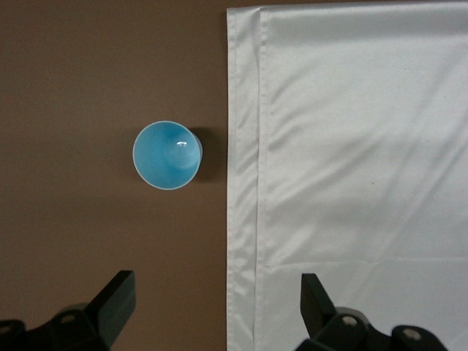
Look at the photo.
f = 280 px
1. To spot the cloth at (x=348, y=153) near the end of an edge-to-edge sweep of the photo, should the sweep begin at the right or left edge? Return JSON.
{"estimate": "left"}
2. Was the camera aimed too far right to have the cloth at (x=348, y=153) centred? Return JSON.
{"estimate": "no"}
